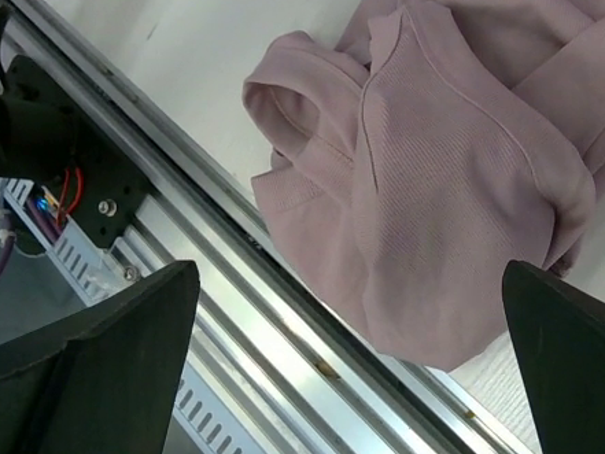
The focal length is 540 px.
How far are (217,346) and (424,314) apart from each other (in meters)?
0.178

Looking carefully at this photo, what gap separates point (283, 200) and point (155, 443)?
8.42 inches

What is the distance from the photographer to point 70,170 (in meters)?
0.453

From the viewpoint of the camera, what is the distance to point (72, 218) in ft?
1.500

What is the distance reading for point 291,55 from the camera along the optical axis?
0.302 m

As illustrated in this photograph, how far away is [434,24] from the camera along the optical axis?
26.5 cm

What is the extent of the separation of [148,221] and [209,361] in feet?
0.385

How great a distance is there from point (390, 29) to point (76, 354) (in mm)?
236

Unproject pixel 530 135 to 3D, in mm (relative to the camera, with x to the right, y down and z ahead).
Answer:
(100, -40, 226)

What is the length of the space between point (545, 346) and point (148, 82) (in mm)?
387

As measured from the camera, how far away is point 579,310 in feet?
0.329

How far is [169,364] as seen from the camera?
13.2 centimetres

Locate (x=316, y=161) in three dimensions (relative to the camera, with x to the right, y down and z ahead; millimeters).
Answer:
(8, -37, 298)

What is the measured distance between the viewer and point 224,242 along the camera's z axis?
39.0cm

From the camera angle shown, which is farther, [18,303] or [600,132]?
[18,303]

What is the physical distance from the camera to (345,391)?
1.131 feet

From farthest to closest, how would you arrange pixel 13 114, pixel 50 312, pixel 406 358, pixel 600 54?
1. pixel 50 312
2. pixel 13 114
3. pixel 406 358
4. pixel 600 54

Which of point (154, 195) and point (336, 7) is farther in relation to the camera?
point (154, 195)

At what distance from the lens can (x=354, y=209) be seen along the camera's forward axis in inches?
10.45

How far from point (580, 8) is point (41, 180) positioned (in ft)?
1.343

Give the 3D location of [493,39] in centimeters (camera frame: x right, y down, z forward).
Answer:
(10.1, -10.0, 27.3)

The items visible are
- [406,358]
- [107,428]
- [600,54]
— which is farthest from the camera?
[406,358]

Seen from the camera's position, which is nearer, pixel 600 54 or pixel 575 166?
pixel 575 166
